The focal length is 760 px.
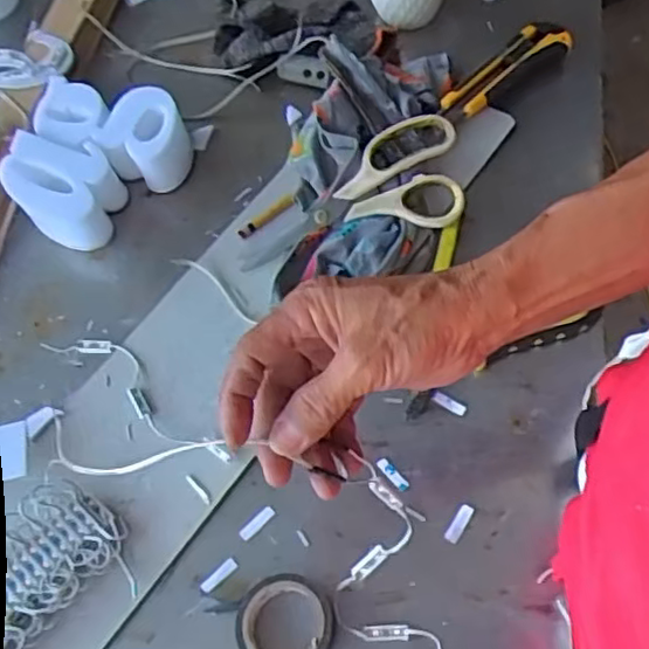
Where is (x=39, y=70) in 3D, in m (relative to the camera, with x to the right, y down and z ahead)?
(-0.254, -0.227, 0.690)

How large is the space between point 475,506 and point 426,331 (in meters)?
0.174

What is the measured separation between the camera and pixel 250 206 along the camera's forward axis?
61.2 cm

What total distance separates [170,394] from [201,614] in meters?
0.151

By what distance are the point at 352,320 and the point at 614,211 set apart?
0.455 ft

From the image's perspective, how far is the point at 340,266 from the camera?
22.07 inches

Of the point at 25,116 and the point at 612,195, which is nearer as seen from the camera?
the point at 612,195

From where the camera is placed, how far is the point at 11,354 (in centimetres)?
58.5

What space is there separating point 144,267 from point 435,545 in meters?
0.310

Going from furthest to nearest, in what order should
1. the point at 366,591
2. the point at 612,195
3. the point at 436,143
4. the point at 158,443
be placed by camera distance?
1. the point at 436,143
2. the point at 158,443
3. the point at 366,591
4. the point at 612,195

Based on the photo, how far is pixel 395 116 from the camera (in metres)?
0.598

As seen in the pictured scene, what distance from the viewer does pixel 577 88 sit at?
2.119 ft

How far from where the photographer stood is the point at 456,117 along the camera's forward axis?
2.012 feet

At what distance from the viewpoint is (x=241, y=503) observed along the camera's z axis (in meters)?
0.502

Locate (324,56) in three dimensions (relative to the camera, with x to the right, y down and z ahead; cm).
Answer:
(0.0, -22.4, 63.0)

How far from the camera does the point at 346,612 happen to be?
46.0cm

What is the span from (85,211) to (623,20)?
1.552m

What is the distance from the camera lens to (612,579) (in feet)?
1.004

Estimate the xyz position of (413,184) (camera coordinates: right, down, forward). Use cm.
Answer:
(6.7, -10.6, 56.8)

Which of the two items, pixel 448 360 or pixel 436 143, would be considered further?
pixel 436 143

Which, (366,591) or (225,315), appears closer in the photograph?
(366,591)

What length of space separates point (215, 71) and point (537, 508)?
1.539 ft

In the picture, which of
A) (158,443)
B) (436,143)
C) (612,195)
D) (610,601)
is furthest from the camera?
(436,143)
